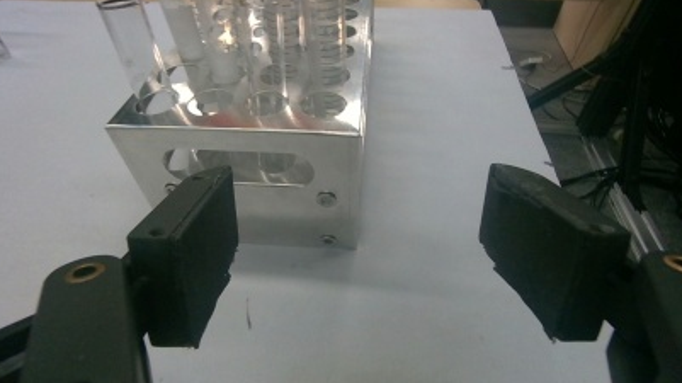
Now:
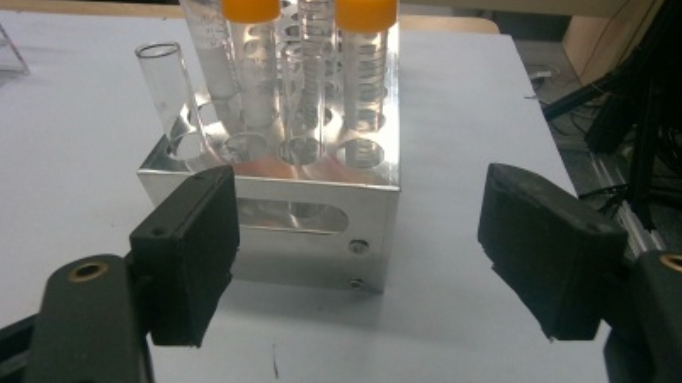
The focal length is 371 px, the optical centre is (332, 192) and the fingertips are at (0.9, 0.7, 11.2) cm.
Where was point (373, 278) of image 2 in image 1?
[345, 233]
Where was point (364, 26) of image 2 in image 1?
out of view
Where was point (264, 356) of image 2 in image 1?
[237, 309]
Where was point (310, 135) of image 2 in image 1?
[276, 89]
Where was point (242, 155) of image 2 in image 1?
[208, 109]
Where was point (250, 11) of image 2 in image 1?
out of view
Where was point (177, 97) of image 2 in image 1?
[144, 54]
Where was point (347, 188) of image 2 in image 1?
[309, 135]
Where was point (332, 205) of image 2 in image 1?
[296, 154]
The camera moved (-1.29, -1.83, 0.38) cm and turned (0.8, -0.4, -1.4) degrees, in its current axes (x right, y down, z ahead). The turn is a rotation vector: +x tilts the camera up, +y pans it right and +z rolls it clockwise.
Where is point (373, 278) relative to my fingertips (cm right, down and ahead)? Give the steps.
Same point in image 1: (345, 233)
Lens distortion: small
With the camera's turn undone = (345, 233) rotated by (-0.8, 0.4, 1.4) degrees = (347, 239)
Shift in y = 239 − 278 = -39 px
Pixels from centre = 239 − 192 = 47 px
Depth = (focal length × move down − pixels from centre × move ahead) ÷ shift = (371 × (-1.83) − 47 × 0.38) ÷ (-39) = (-678.93 − 17.86) ÷ (-39) = -696.79 ÷ (-39) = 17.9 cm
Right of the camera = (x − centre x) × depth ÷ focal length = (373 − 332) × 17.9 ÷ 371 = 2.0 cm
Down from the camera = (y − centre y) × depth ÷ focal length = (278 − 192) × 17.9 ÷ 371 = 4.1 cm
Offset = (right, down, depth) − fingertips = (2.0, 4.1, 17.9) − (0.9, 0.7, 11.2) = (1.1, 3.4, 6.7) cm
If I closed now, would that point be between the fingertips? no
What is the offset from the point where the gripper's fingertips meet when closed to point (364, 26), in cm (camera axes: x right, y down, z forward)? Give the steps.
Same point in image 1: out of view, so can't triangulate
Estimated depth ≈ 12.1 cm
Right of the camera = (x − centre x) × depth ÷ focal length = (364 − 332) × 12.1 ÷ 371 = 1.0 cm
Down from the camera = (y − centre y) × depth ÷ focal length = (26 − 192) × 12.1 ÷ 371 = -5.4 cm
Offset = (right, down, depth) − fingertips = (1.0, -5.4, 12.1) − (0.9, 0.7, 11.2) = (0.1, -6.1, 0.9) cm
If I closed now, would that point be between the fingertips? no
